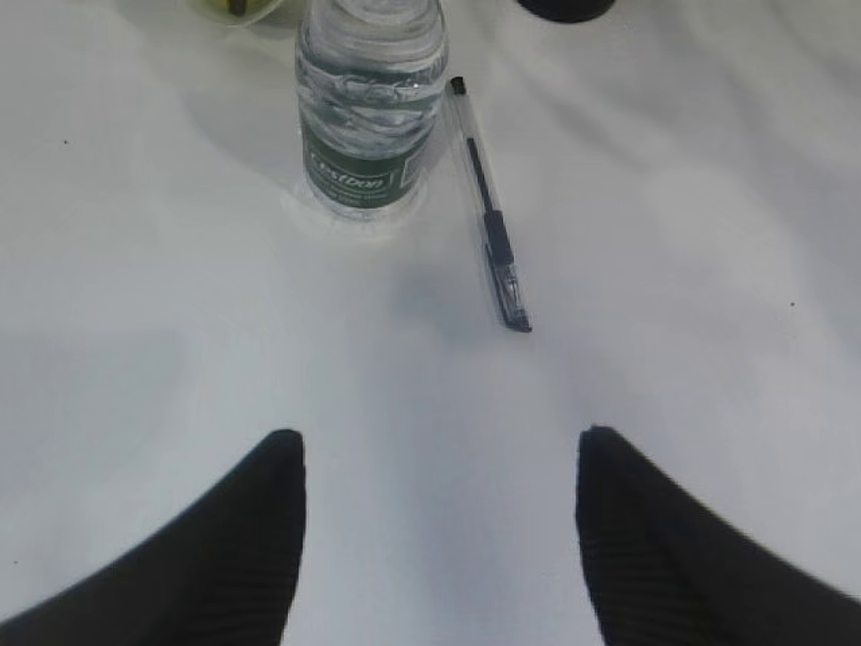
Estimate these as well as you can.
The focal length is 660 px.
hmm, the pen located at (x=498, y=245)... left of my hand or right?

right

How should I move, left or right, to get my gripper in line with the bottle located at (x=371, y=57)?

left

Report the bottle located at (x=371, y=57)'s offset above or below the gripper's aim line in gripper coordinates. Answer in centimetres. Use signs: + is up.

6.9

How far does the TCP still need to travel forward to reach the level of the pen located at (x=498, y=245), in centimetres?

23.9

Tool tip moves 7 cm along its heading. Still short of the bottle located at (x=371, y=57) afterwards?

yes

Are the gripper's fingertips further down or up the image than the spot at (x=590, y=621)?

up

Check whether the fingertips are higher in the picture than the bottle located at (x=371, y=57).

no

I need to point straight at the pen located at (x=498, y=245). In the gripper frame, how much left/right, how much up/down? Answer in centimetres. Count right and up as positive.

3.2, -2.6

